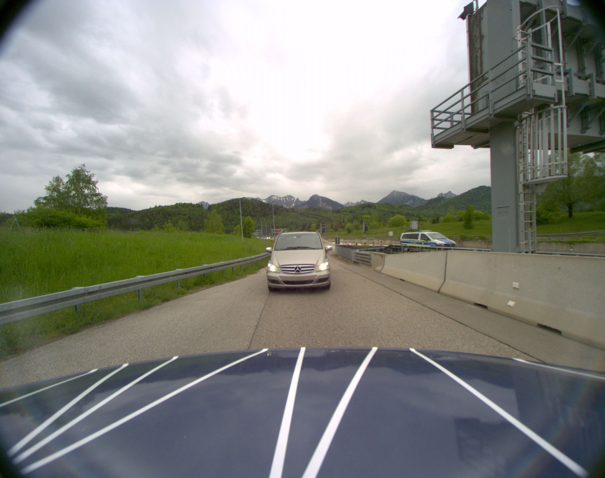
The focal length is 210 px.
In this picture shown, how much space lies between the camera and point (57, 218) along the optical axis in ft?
50.2

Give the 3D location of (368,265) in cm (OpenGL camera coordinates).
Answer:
(335, -123, -1095)

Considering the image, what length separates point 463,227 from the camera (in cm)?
4942

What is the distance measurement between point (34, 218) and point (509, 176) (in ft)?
83.9

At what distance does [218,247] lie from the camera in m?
17.2

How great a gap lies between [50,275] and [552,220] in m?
56.2

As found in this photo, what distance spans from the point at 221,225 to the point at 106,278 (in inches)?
2212

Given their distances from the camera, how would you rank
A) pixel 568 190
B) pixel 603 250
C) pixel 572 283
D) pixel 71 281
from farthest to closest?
pixel 568 190 → pixel 603 250 → pixel 71 281 → pixel 572 283

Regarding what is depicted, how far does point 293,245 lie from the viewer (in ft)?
28.0

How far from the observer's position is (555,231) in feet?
101

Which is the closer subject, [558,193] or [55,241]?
[55,241]

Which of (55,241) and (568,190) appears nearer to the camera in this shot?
(55,241)

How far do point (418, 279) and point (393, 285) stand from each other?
87cm

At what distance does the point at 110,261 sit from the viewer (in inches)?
314

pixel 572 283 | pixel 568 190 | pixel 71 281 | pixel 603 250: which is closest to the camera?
pixel 572 283

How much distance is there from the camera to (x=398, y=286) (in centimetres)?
725

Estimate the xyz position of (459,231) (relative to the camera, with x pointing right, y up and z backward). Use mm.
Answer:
(34113, 2227, -46447)

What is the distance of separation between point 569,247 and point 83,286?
26.5 metres

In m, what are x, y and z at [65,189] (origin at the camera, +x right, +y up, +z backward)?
(-32.57, 7.09, -29.04)

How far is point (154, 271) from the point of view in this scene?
27.9 feet

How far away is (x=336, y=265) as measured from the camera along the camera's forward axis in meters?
13.4

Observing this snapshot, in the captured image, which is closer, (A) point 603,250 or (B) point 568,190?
(A) point 603,250

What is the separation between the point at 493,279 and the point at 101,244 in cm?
1414
